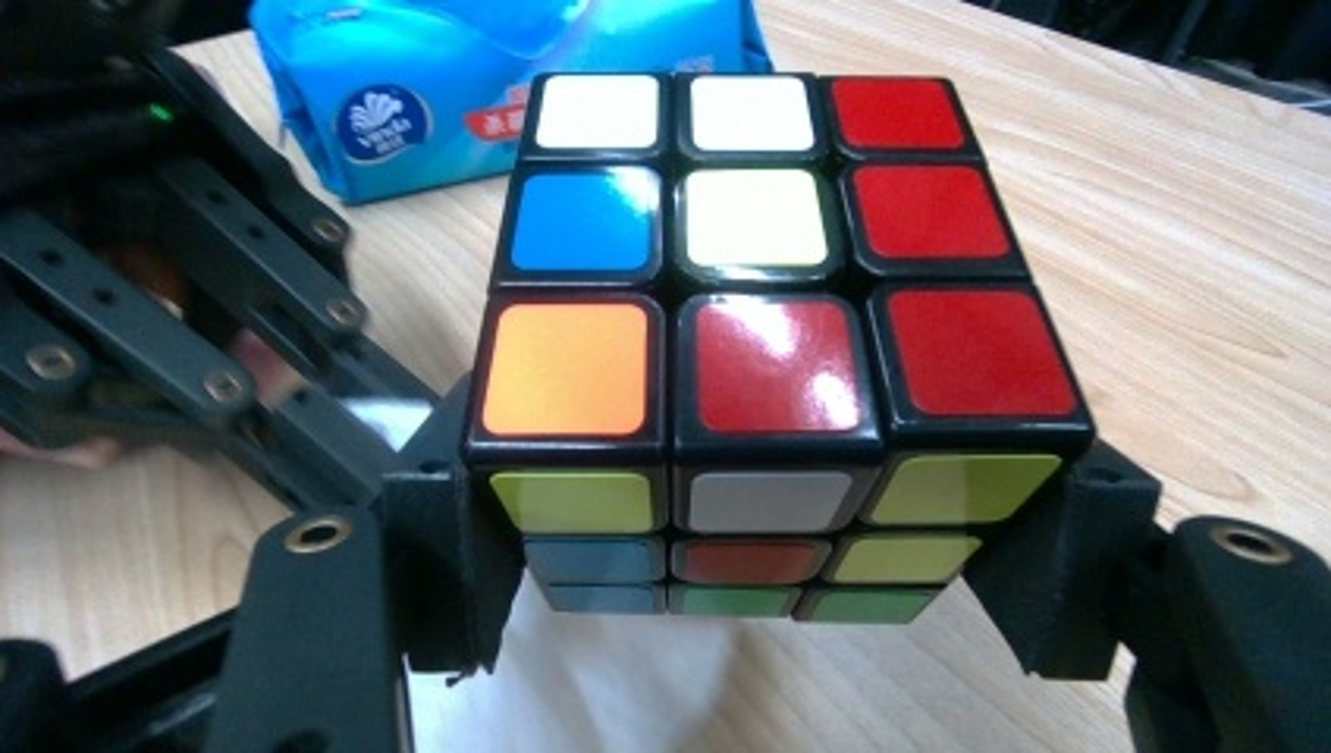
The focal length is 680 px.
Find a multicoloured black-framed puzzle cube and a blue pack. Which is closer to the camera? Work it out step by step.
Multicoloured black-framed puzzle cube: pixel (780, 412), depth ~ 5.5 cm
Blue pack: pixel (400, 73), depth ~ 24.8 cm
Compare the depths: 5.5 < 24.8
Answer: multicoloured black-framed puzzle cube
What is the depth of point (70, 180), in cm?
11.9
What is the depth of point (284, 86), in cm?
24.4
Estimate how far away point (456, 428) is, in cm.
6.9
